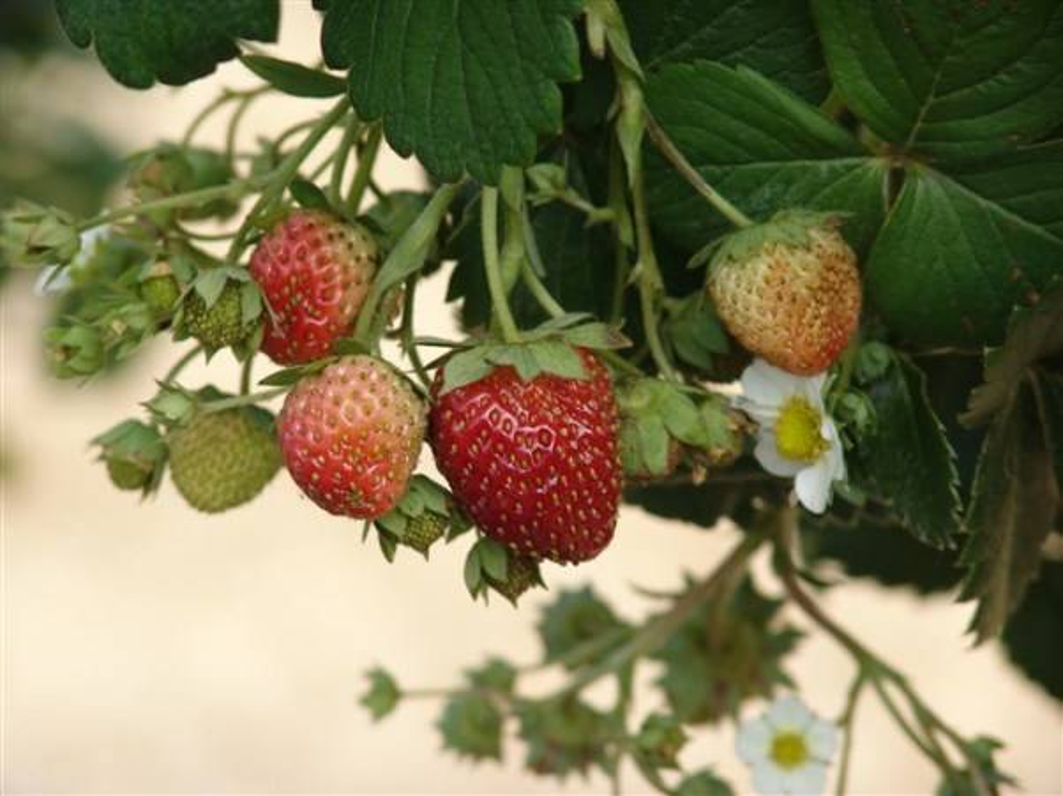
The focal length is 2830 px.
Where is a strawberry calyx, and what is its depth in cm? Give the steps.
Pixel: (534, 352)
Edges: (444, 373), (620, 334)
Size in the image = sqrt((620 - 444)**2 + (373 - 334)**2) = 180 px
Actual size ~ 3.0 cm
Depth = focal length * actual size / size in the image = 2830 * 3.0 / 180 = 47.2 cm
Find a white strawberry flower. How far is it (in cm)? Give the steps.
Pixel: (793, 431)
Edges: (760, 360), (829, 503)
Size in the image = sqrt((829 - 760)**2 + (503 - 360)**2) = 159 px
Actual size ~ 2.7 cm
Depth = focal length * actual size / size in the image = 2830 * 2.7 / 159 = 48.1 cm
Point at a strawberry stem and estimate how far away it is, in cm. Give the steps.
Pixel: (650, 279)
Edges: (636, 173), (666, 378)
Size in the image = sqrt((666 - 636)**2 + (378 - 173)**2) = 207 px
Actual size ~ 3.6 cm
Depth = focal length * actual size / size in the image = 2830 * 3.6 / 207 = 49.2 cm
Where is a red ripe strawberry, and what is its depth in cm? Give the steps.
Pixel: (534, 459)
Edges: (440, 371), (608, 542)
Size in the image = sqrt((608 - 440)**2 + (542 - 371)**2) = 240 px
Actual size ~ 4.0 cm
Depth = focal length * actual size / size in the image = 2830 * 4.0 / 240 = 47.2 cm
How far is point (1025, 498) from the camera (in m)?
0.518
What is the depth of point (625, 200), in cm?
50.0
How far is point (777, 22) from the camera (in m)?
0.475
